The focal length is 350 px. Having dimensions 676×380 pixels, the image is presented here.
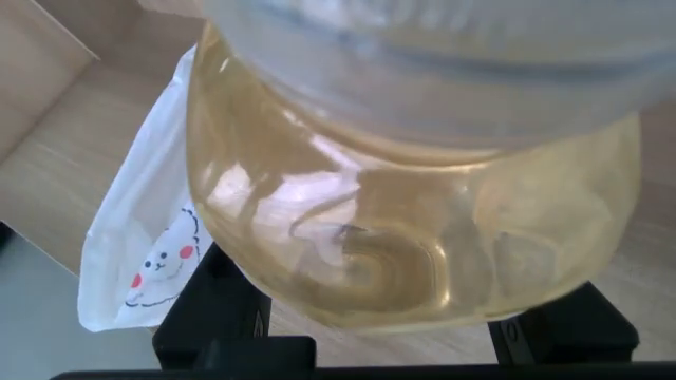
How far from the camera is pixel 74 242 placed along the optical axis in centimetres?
49.3

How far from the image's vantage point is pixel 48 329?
1151mm

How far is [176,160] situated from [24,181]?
357mm

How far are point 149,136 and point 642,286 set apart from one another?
0.532 m

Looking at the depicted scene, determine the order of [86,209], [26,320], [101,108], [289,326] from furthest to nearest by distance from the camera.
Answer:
[26,320] → [101,108] → [86,209] → [289,326]

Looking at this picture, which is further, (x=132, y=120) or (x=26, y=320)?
(x=26, y=320)

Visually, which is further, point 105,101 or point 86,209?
point 105,101

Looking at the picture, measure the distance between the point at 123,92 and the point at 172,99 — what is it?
28.5 centimetres

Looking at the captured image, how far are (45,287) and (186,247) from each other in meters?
1.304

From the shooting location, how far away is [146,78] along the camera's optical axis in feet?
2.074

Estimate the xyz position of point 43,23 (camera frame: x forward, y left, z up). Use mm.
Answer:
(622, 530, 297)

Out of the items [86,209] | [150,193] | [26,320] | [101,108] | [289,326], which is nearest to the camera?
[289,326]

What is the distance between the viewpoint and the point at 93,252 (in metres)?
0.374

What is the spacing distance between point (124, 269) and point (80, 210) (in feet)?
0.686

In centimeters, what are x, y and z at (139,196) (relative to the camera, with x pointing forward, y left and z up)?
(41.3, 23.7, -1.0)

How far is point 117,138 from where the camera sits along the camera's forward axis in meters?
0.574

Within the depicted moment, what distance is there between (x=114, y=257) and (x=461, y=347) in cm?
37.6

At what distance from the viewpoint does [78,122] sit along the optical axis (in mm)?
620

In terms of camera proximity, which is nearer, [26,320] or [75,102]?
[75,102]

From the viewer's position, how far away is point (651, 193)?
0.342 meters

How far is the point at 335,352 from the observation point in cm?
34.4

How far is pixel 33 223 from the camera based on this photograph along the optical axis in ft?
1.741

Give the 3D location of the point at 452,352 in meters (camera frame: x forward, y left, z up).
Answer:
(0.321, -0.107, -0.153)
